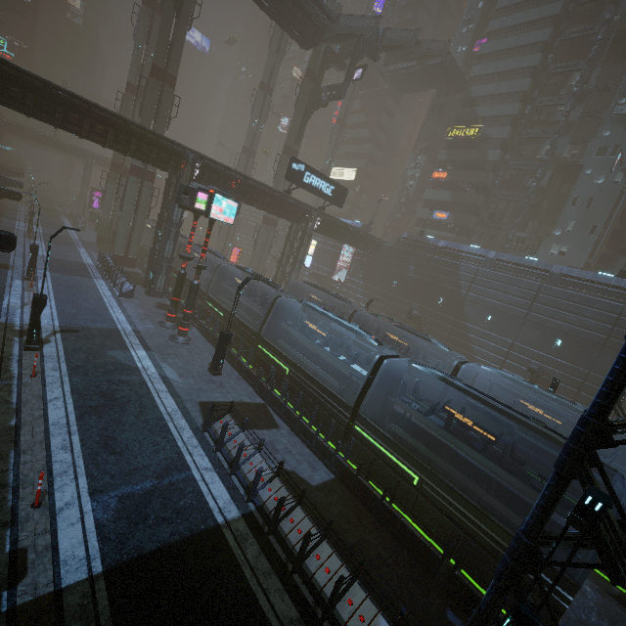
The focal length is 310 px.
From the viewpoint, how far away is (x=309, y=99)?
38.8 m

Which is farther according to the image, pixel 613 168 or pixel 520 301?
pixel 613 168

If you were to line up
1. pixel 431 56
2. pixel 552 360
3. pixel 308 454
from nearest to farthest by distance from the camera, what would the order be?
pixel 308 454
pixel 552 360
pixel 431 56

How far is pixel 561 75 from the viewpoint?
4078 centimetres

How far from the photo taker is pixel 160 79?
2925 centimetres

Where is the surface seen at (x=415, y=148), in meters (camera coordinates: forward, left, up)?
(53.31, -17.41, 28.07)

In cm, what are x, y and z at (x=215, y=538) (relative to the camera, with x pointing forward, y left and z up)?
(845, 263, -608)

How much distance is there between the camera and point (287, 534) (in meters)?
8.88

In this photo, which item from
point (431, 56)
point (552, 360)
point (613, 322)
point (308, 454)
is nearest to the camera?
point (308, 454)

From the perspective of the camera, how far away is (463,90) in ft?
156

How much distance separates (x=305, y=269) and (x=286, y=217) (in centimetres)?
2128

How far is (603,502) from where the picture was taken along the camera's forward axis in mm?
5348

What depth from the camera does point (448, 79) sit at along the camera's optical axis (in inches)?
1813

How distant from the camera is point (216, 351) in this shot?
16.9 metres

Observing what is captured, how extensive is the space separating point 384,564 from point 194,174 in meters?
27.8

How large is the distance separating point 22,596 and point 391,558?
29.8 ft

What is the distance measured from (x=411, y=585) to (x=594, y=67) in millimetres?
57563

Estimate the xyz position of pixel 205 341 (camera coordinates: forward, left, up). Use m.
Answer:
(21.08, 7.21, -1.94)

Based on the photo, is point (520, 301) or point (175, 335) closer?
point (175, 335)

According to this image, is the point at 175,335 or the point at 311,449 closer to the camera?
the point at 311,449

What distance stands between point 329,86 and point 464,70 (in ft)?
94.1

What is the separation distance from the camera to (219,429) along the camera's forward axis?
12203 mm

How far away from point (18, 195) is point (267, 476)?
29.4 metres
